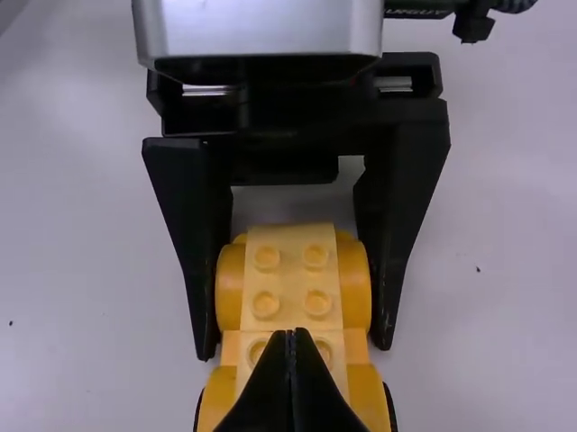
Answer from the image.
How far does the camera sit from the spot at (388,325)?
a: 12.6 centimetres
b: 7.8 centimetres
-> a: 12.6 centimetres
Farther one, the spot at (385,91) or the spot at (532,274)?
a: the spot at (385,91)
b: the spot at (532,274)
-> b: the spot at (532,274)
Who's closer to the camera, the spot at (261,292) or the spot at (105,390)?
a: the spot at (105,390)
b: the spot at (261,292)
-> b: the spot at (261,292)
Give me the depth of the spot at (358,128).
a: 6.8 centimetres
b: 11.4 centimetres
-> b: 11.4 centimetres
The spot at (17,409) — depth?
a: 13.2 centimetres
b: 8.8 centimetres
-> a: 13.2 centimetres
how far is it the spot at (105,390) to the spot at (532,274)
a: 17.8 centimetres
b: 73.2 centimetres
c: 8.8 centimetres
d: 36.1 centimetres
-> a: 17.8 centimetres
